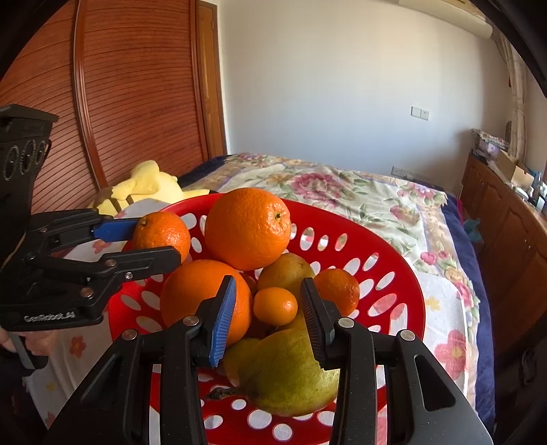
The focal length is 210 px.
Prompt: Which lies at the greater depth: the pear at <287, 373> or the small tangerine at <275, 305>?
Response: The small tangerine, I'd say.

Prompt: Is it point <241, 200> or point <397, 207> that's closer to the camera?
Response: Point <241, 200> is in front.

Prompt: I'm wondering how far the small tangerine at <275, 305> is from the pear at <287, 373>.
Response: About 70 mm apart.

